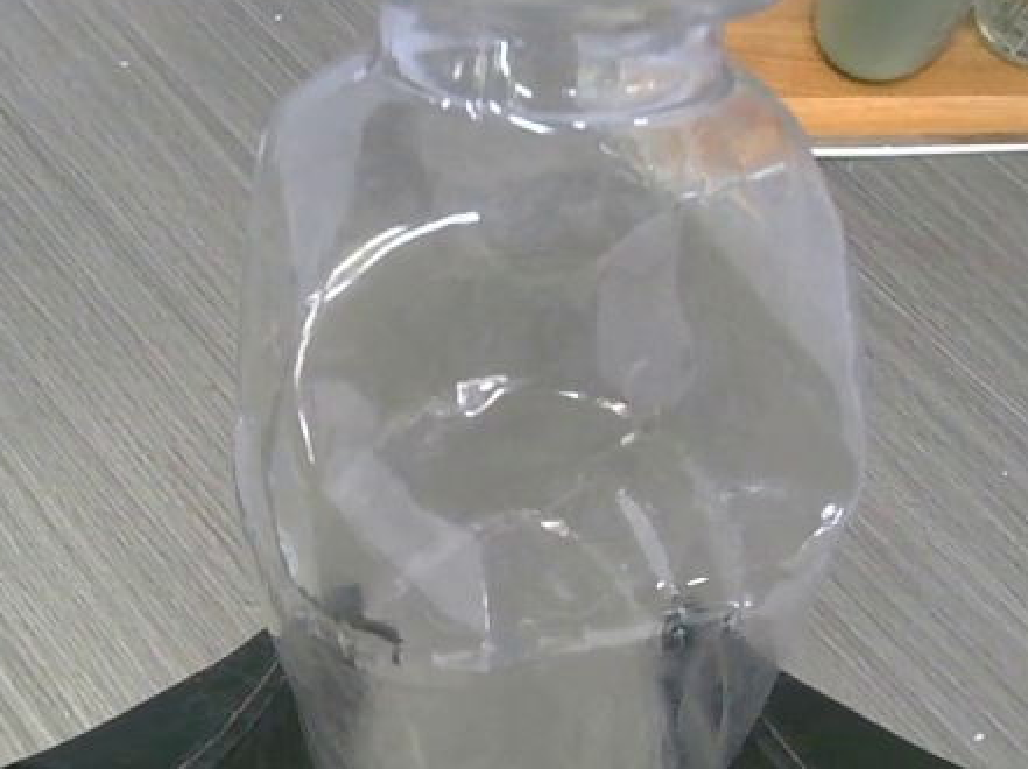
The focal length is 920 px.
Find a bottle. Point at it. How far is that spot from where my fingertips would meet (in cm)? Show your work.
Where the fingertips would meet: pixel (508, 617), depth: about 14.9 cm
Bottle: pixel (891, 5), depth: about 36.9 cm
Forward = object depth - fingertip depth = 36.9 - 14.9 = 22.0 cm
Right of the fingertips: about 15.2 cm
Down from the fingertips: about -22.3 cm
Total distance = sqrt(forward^2 + right^2 + down^2) = sqrt(22.0^2 + 15.2^2 + (-22.3)^2) = 34.8 cm
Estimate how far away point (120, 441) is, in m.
0.36
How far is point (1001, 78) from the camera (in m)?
0.41
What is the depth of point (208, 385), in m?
0.37
